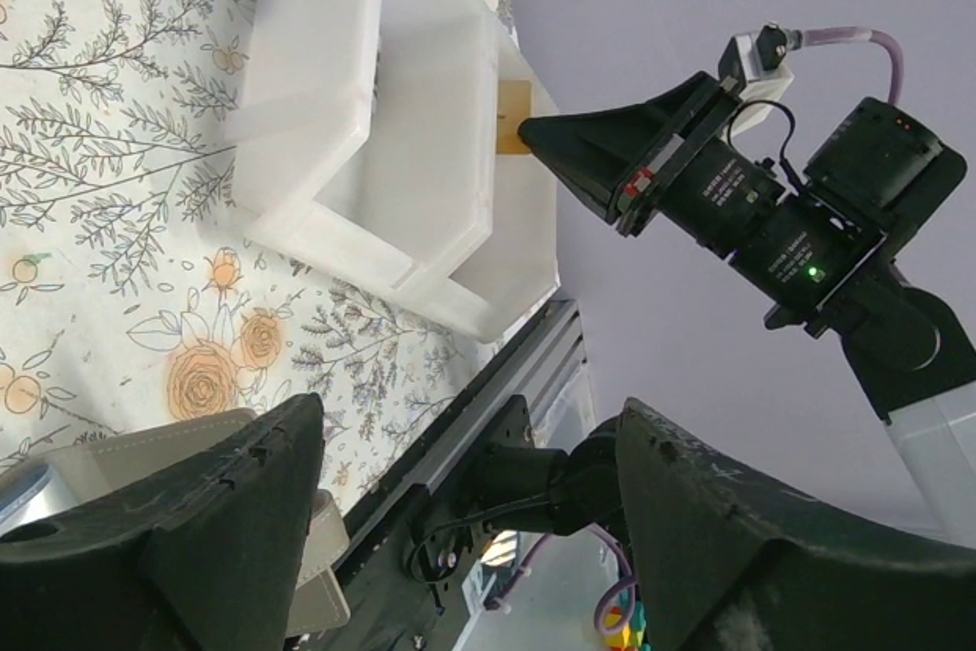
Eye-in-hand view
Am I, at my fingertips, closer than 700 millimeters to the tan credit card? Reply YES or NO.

YES

